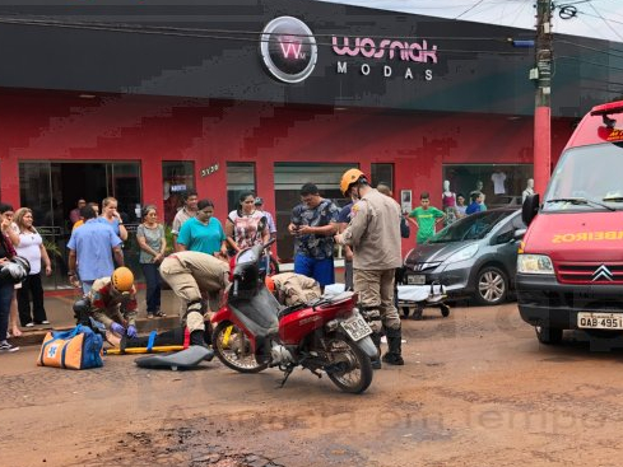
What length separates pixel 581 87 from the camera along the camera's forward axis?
820 inches

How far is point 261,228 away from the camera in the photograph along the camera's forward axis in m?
10.9

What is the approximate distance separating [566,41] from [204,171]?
1034cm

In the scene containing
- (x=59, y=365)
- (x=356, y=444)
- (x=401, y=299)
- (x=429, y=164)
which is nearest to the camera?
(x=356, y=444)

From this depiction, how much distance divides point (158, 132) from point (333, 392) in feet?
34.2

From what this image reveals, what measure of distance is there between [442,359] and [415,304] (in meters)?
2.93

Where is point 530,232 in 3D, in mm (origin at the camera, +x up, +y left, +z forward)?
(14, -2212, 7988)

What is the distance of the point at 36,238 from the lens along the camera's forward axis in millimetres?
11120

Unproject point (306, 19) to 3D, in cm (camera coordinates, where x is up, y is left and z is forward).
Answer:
(439, 9, 1673)

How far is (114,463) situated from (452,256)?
792cm

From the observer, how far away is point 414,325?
1065cm

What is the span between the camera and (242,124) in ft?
56.0

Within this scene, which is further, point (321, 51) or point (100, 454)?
point (321, 51)

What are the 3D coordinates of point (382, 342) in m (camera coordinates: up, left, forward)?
(-1.25, -0.81, 9.05)

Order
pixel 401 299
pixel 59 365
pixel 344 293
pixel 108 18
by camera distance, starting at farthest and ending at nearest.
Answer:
pixel 108 18
pixel 401 299
pixel 59 365
pixel 344 293

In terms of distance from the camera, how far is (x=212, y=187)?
1673cm

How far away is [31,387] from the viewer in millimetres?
7506

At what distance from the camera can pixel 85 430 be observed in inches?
230

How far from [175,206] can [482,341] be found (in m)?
8.95

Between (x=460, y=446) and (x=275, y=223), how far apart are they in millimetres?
12872

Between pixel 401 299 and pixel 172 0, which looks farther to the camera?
pixel 172 0

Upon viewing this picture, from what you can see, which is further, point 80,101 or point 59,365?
point 80,101

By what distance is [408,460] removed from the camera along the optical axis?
480 cm
